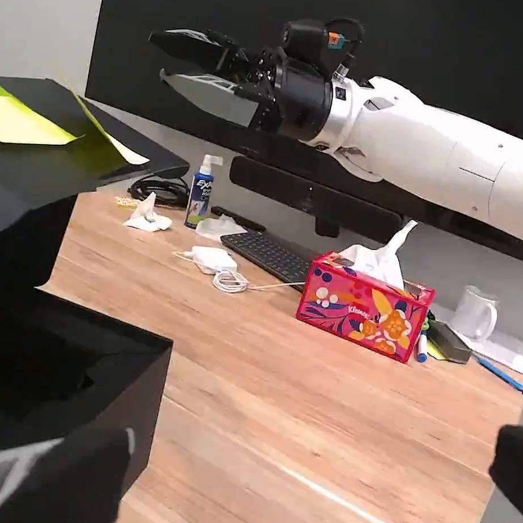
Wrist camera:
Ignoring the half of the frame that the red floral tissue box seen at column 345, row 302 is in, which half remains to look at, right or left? Left.
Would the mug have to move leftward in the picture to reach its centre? Yes.
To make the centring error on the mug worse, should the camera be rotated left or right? Left.
